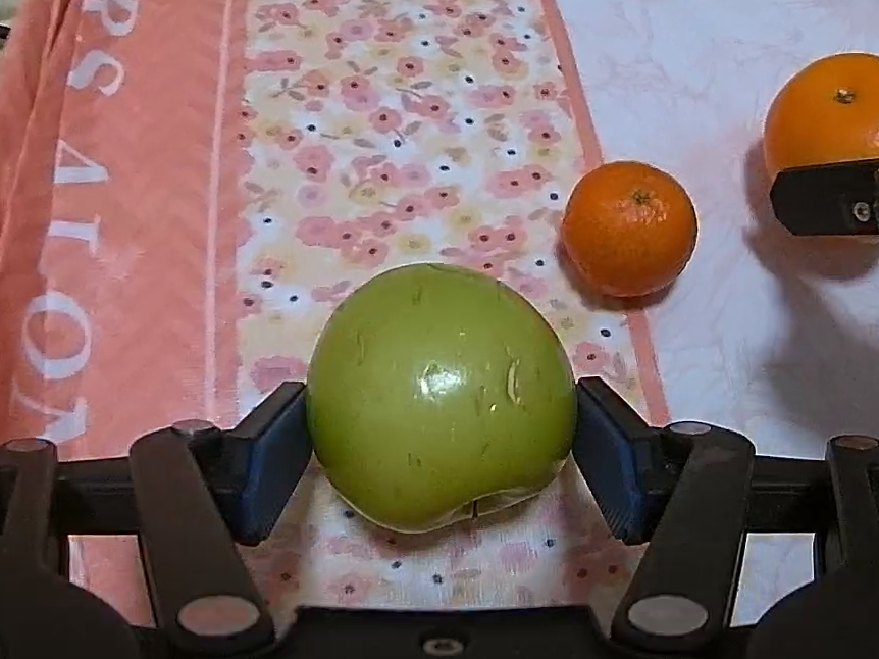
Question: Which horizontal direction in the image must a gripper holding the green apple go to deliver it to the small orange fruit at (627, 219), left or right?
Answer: Right

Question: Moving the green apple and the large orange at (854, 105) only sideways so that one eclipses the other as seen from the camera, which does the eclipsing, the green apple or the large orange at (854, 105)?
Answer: The green apple

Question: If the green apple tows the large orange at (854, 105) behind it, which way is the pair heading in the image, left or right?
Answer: Left

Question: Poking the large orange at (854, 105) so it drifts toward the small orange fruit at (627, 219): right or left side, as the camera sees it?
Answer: Right

